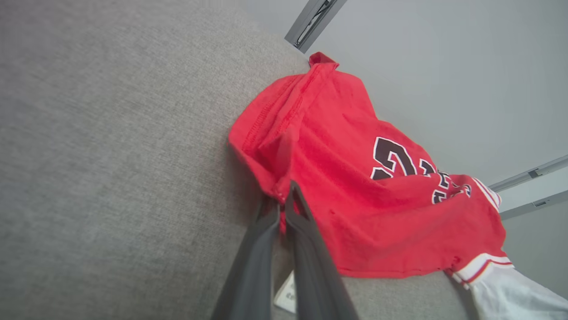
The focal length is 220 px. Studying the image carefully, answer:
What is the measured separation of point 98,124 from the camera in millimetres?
104

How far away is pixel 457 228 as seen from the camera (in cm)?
22.6

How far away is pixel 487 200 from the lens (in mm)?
272

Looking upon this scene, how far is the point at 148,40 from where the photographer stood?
0.146m

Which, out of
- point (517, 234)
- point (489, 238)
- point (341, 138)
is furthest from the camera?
point (517, 234)

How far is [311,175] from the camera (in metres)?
0.161

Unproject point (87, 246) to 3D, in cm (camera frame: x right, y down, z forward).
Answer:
(-7.5, 3.3, 8.4)

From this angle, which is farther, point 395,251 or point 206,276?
point 395,251

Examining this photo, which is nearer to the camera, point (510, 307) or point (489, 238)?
point (510, 307)

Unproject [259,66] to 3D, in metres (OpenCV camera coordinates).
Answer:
(-0.023, -0.089, 0.212)

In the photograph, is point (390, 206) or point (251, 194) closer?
point (251, 194)

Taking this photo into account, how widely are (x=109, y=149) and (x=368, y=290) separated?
177 mm

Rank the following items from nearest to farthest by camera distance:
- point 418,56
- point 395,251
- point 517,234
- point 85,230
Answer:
1. point 85,230
2. point 395,251
3. point 418,56
4. point 517,234

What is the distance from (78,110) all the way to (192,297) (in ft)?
0.330

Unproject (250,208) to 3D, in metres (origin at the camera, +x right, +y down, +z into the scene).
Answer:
(-0.020, 0.028, 0.130)

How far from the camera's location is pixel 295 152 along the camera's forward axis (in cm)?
16.1

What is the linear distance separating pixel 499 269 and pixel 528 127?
0.808m

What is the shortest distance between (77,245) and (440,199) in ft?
0.901

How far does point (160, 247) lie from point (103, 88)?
86mm

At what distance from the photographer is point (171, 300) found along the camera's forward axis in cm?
9.3

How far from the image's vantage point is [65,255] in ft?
0.260

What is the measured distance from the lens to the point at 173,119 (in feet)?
0.421

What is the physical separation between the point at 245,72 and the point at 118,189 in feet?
0.442
